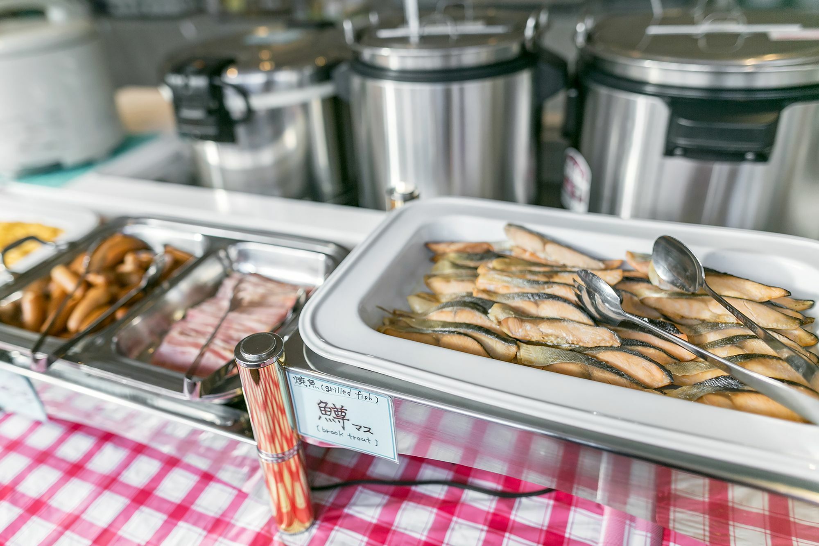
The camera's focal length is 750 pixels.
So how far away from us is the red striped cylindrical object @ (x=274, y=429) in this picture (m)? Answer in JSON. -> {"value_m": 0.776}
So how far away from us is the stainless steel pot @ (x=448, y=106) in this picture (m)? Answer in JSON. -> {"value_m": 1.099}
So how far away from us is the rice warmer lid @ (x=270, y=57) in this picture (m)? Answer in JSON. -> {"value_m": 1.277}
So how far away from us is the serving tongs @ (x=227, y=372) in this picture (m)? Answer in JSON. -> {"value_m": 0.869}
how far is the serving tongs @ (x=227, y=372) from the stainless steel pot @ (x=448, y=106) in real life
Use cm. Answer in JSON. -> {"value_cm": 50.5}
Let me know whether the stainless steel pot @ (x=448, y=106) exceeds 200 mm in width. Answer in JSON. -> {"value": true}
